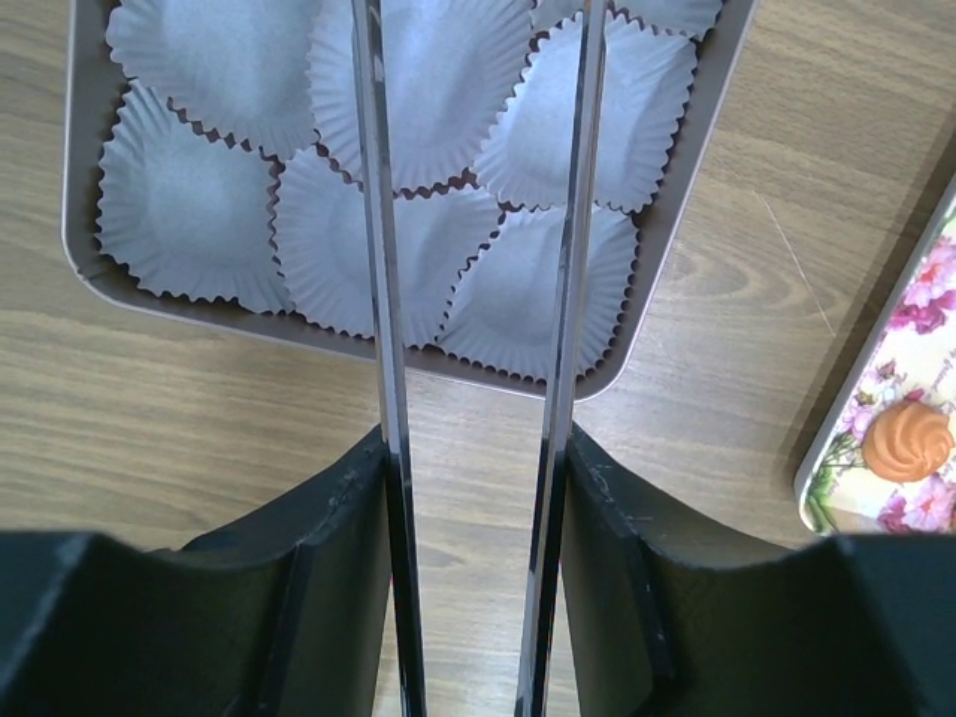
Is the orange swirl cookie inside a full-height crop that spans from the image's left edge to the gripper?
no
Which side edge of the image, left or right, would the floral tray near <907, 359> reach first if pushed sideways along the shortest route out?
right
